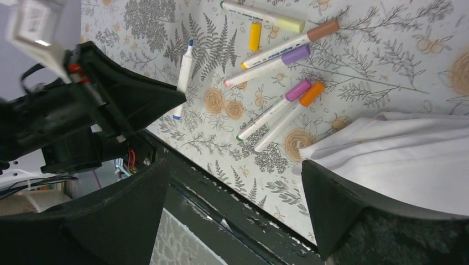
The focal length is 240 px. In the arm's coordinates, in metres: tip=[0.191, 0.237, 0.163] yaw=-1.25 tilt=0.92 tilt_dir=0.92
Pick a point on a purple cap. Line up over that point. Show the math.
Purple cap: pixel (303, 85)
Going straight down, the gripper lands at: (319, 132)
Gap right in the picture ≈ -0.017 m
Gap up in the picture ≈ 0.052 m
Picture right, in the arm's axes = (cos(yaw), sin(yaw)) = (cos(-1.25), sin(-1.25)) = (0.315, -0.949)
Picture up, in the arm's axes = (-sin(yaw), cos(yaw)) = (0.949, 0.315)
Move = gap right × picture right + gap up × picture up = -0.017 × (0.315, -0.949) + 0.052 × (0.949, 0.315) = (0.044, 0.033) m
Target = tip + move = (0.191, 0.237) + (0.044, 0.033) = (0.235, 0.270) m
Length of the move = √(0.044² + 0.033²) = 0.055 m
Lined up before moving (within 0.02 m)? 0.055 ≥ 0.02, so no
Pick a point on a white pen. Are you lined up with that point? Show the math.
White pen: pixel (300, 52)
Going straight down, the gripper lands at: (319, 132)
Gap right in the picture ≈ -0.022 m
Gap up in the picture ≈ 0.089 m
Picture right, in the arm's axes = (cos(yaw), sin(yaw)) = (cos(-1.25), sin(-1.25)) = (0.315, -0.949)
Picture up, in the arm's axes = (-sin(yaw), cos(yaw)) = (0.949, 0.315)
Move = gap right × picture right + gap up × picture up = -0.022 × (0.315, -0.949) + 0.089 × (0.949, 0.315) = (0.078, 0.049) m
Target = tip + move = (0.191, 0.237) + (0.078, 0.049) = (0.269, 0.286) m
Length of the move = √(0.078² + 0.049²) = 0.092 m
Lined up (within 0.02 m)? 0.092 ≥ 0.02, so no
